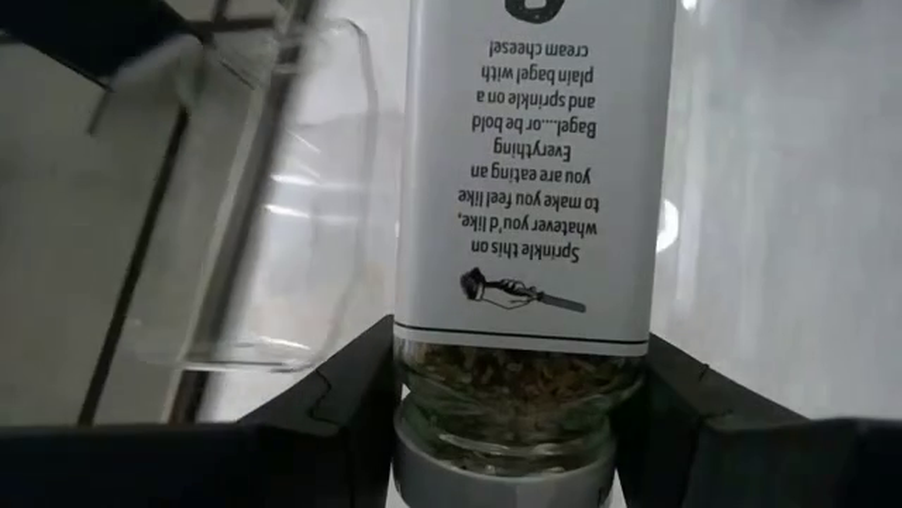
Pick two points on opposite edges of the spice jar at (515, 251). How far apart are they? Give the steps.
True size ≈ 3.9 cm
Opposite edges: (398, 245), (654, 259)
Apparent size = √((654 - 398)² + (259 - 245)²) = 256 px
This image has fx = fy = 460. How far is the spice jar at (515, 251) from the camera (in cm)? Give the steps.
Depth = focal length × true size / apparent size = 460 × 3.9 / 256 = 7.0 cm
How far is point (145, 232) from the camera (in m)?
1.76
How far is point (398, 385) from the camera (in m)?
0.09
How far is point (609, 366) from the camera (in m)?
0.07
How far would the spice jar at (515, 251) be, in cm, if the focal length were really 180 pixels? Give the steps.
Depth = focal length × true size / apparent size = 180 × 3.9 / 256 = 2.7 cm
